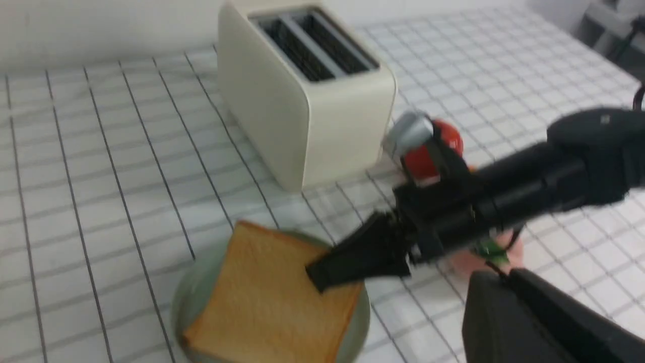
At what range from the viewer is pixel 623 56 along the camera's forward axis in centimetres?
111.3

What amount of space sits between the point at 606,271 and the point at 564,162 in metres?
0.28

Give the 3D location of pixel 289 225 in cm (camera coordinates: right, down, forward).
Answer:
(-4.0, 4.3, 51.1)

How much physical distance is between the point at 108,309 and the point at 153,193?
0.14 meters

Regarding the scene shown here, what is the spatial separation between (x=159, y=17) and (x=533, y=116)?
58.5 cm

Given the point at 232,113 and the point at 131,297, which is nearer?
the point at 131,297

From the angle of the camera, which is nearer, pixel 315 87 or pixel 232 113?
pixel 315 87

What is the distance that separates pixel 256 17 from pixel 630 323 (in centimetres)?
52.5

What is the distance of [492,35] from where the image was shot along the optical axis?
89.7 cm

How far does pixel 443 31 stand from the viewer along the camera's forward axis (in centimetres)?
87.7

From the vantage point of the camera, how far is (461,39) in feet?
2.84

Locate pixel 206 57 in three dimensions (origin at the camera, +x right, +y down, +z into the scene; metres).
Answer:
(-0.185, -0.202, 0.707)

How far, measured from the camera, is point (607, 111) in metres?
0.34

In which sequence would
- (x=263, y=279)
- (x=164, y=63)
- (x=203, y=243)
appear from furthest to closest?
(x=164, y=63), (x=203, y=243), (x=263, y=279)

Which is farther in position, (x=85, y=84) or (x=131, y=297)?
(x=85, y=84)

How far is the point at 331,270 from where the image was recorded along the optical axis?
1.170 ft

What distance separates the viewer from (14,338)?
38.9 cm

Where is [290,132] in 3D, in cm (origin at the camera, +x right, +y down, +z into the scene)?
(-3.6, -5.7, 46.7)

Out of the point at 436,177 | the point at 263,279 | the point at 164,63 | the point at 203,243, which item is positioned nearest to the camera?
the point at 263,279

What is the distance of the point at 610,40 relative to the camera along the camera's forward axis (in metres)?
1.14

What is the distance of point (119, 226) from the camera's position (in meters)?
0.48

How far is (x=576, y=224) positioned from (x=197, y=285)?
463mm

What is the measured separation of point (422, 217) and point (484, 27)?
2.379ft
